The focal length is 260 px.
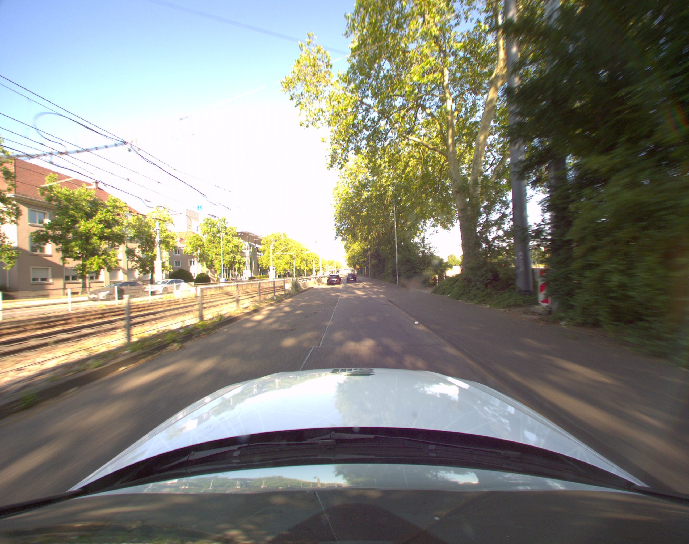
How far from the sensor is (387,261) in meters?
32.3

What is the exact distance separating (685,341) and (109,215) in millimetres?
47010

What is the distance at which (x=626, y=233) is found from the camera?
13.8 feet

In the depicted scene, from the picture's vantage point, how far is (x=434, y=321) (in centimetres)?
743

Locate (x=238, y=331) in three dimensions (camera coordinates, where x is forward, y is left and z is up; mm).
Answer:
(6955, 2989, -1627)

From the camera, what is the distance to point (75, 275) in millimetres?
36802

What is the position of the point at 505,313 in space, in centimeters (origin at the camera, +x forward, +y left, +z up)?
(778, -472, -129)

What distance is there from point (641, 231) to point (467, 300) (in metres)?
7.24

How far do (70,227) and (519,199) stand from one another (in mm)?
45917

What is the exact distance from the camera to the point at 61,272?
3478 centimetres

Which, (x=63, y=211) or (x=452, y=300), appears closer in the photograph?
(x=452, y=300)

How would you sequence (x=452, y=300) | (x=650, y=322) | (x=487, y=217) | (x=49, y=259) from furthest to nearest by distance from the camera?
1. (x=49, y=259)
2. (x=452, y=300)
3. (x=487, y=217)
4. (x=650, y=322)

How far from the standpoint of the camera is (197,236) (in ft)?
198

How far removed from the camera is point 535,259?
275 inches

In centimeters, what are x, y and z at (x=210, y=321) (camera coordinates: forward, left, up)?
(749, 404, -147)

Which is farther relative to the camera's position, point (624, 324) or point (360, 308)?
point (360, 308)

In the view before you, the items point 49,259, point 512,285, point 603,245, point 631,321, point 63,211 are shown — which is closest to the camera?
point 631,321

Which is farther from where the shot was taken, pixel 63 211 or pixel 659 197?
pixel 63 211

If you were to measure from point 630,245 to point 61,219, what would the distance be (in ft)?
162

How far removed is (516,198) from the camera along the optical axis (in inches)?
356

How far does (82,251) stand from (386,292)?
3559cm

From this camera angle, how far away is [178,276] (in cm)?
5233

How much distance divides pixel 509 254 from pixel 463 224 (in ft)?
9.34
